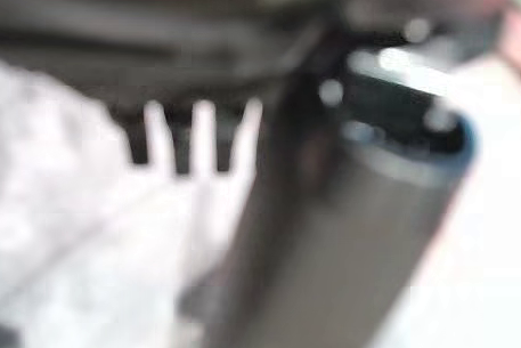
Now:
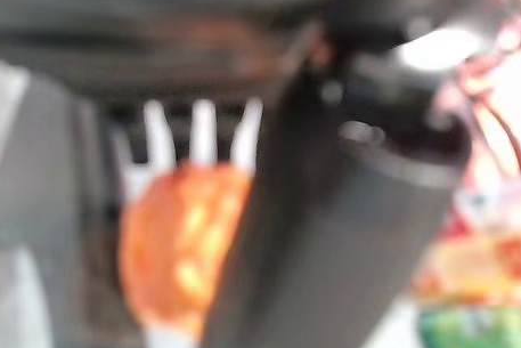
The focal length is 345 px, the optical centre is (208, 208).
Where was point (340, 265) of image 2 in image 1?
on the gripper
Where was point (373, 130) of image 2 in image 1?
on the gripper
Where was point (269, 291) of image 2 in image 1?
on the gripper
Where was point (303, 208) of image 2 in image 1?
on the gripper
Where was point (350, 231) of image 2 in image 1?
on the gripper
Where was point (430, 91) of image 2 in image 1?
on the gripper
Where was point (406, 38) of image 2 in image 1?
on the gripper
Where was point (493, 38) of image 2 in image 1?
on the gripper
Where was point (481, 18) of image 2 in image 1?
on the gripper
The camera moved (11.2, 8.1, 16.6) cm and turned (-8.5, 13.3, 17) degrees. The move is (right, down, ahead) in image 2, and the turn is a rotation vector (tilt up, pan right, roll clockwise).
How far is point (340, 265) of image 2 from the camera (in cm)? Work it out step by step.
In image 1: it moves with the camera, so can't triangulate
Depth by eye ≈ 5.4 cm
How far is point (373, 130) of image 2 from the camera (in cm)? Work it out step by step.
In image 1: it moves with the camera, so can't triangulate
Depth by eye ≈ 4.9 cm
